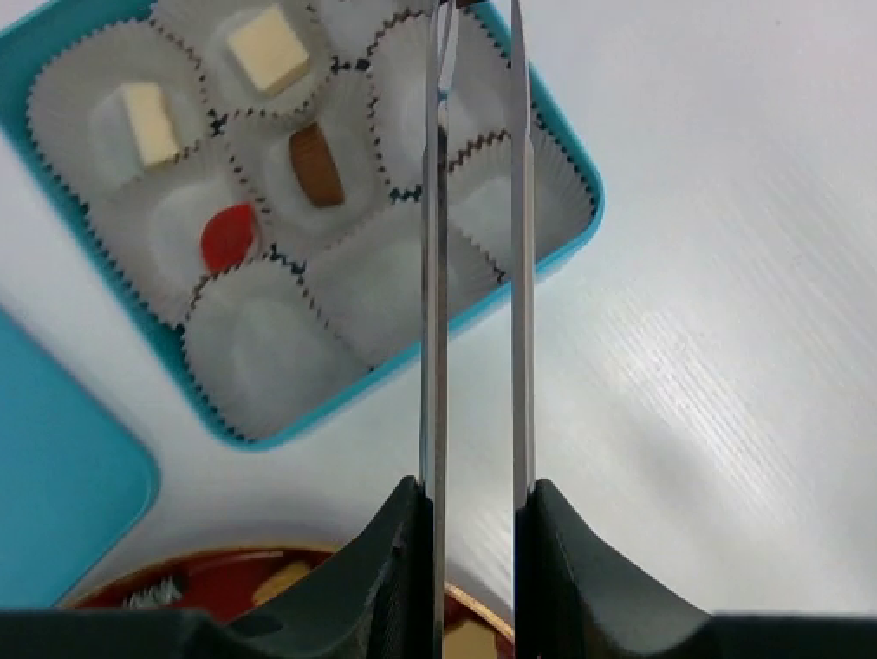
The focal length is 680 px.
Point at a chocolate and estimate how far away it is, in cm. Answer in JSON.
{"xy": [311, 160], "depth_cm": 29.6}
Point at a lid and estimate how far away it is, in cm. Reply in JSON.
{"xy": [45, 481], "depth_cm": 31.0}
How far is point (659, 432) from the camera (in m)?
0.329
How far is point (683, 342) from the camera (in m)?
0.328
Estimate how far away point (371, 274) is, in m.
0.313
